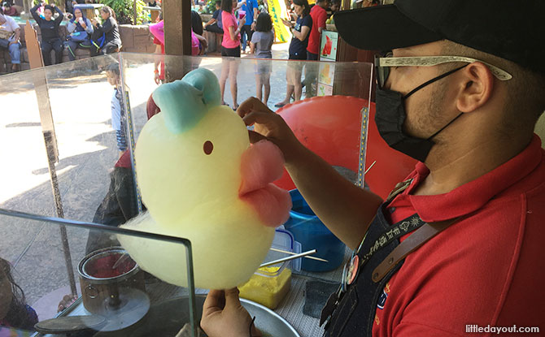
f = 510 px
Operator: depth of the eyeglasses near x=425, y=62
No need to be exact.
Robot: about 58 cm
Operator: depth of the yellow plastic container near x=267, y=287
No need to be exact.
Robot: about 96 cm
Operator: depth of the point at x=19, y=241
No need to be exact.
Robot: about 49 cm
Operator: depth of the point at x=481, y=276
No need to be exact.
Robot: about 49 cm
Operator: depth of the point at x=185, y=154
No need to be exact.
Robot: about 60 cm
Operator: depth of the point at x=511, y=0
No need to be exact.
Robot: about 51 cm
